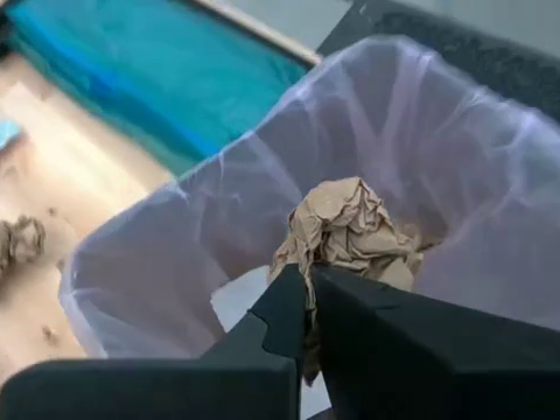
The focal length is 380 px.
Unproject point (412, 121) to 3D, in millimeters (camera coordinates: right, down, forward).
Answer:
(70, -46, 202)

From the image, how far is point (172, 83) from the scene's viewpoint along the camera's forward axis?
0.46 m

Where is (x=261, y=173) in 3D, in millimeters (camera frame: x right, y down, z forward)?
(-9, -19, 192)

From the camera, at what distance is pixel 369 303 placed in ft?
0.22

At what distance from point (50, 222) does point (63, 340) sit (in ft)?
0.46

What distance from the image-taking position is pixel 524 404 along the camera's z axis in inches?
1.40

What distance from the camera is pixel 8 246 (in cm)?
40.7

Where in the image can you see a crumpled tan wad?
(350, 233)

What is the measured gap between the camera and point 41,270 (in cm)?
41.7

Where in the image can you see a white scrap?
(239,296)

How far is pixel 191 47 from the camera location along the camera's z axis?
489mm

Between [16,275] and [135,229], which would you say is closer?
[135,229]

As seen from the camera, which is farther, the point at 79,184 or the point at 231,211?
the point at 79,184

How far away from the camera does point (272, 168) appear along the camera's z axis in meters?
0.19

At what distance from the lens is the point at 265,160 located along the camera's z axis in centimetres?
18.9

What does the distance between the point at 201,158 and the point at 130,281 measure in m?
0.26

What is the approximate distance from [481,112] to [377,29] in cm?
66.7

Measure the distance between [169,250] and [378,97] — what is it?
135 mm

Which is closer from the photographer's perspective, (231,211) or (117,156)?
(231,211)
